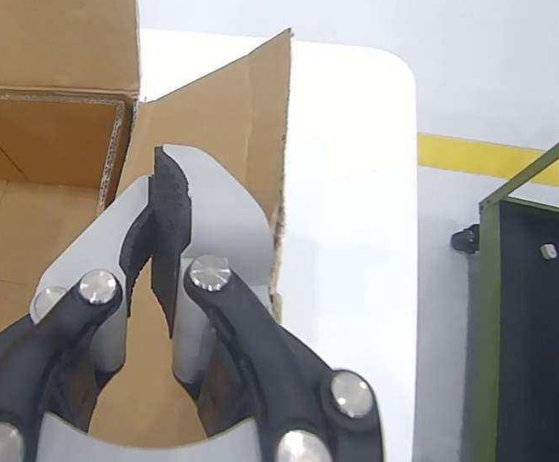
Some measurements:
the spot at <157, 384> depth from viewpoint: 7.0 in
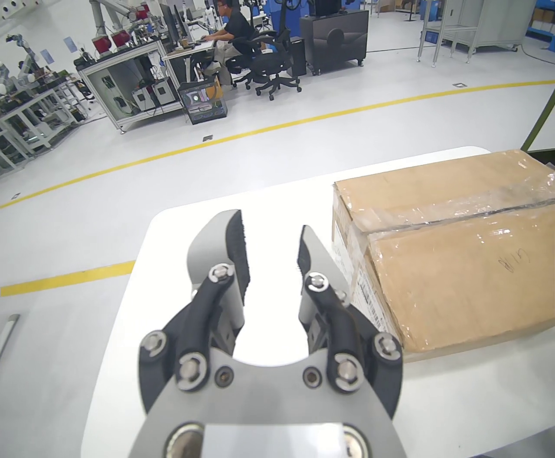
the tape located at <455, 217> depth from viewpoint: 9.1 in
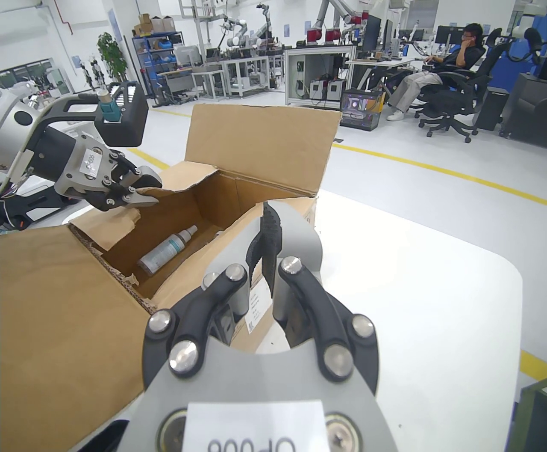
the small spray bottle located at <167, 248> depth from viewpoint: 15.1 in
